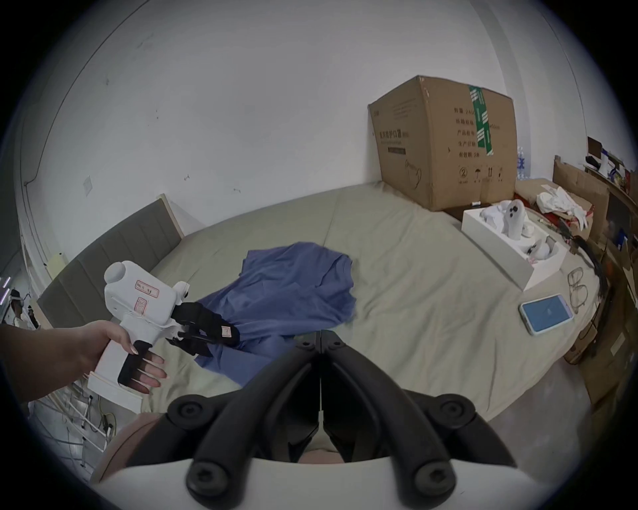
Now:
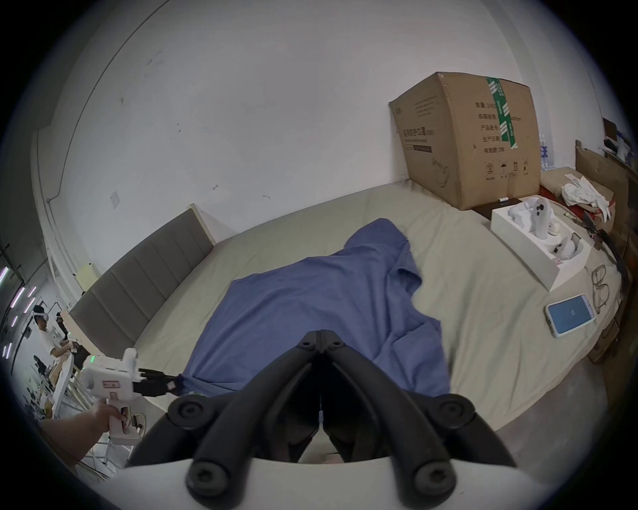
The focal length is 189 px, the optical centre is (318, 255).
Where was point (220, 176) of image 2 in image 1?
[192, 167]
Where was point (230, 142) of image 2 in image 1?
[206, 133]
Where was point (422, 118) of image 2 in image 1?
[400, 121]
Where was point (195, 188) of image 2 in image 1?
[167, 178]
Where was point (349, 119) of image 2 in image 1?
[326, 118]
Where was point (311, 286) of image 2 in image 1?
[274, 279]
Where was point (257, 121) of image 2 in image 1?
[235, 113]
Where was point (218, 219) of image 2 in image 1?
[187, 211]
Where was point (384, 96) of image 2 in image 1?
[365, 98]
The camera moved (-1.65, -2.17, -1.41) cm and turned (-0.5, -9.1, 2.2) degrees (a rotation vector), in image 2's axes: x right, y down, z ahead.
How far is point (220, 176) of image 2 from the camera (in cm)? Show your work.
Match in image 1: (192, 167)
Lens distortion: too large to triangulate
Depth by eye ~ 113.4 cm
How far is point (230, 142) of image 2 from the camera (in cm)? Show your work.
Match in image 1: (206, 133)
Lens distortion: too large to triangulate
Depth by eye ~ 101.0 cm
